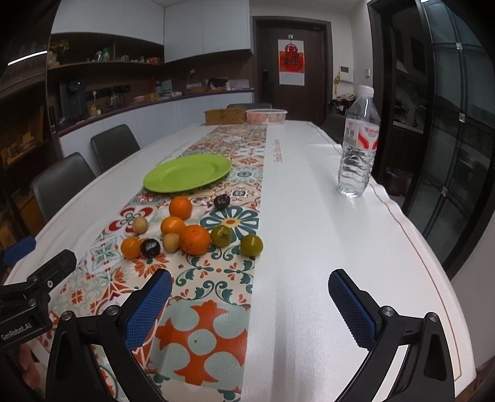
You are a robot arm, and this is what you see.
The physical width of the green fruit at (251,245) comes out to 1.1 inches.
Of the green fruit at (251,245) and the green plate, the one farther from the camera is the green plate.
The camera sees the table runner at a depth of 5.4 inches.
